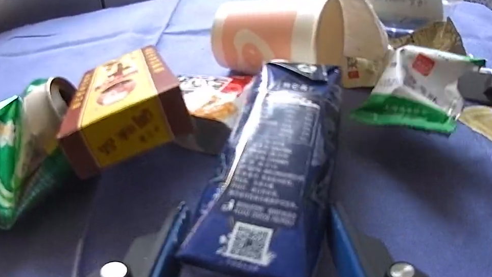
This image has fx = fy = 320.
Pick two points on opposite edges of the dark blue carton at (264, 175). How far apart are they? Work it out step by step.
Real size ≈ 4.2 cm
Edges: (219, 161), (328, 196)
Apparent size = √((328 - 219)² + (196 - 161)²) = 114 px
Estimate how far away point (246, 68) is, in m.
0.217
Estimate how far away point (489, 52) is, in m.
0.282
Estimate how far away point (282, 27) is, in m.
0.184
